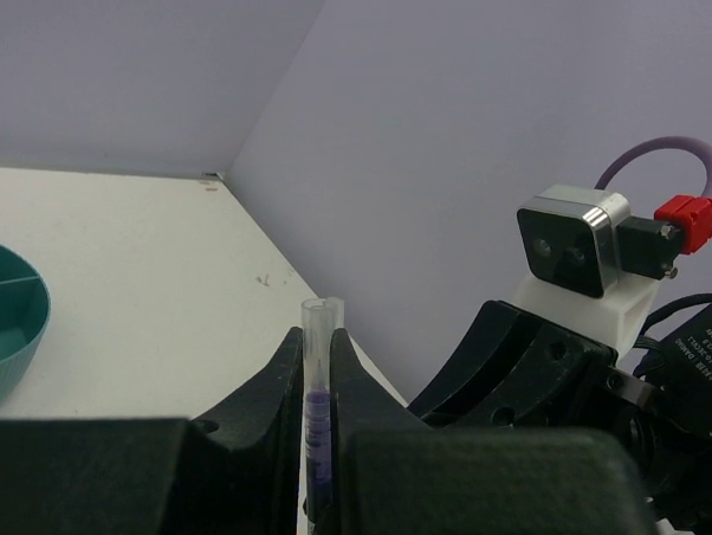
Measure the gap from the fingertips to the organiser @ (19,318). Estimated at 384 millimeters.
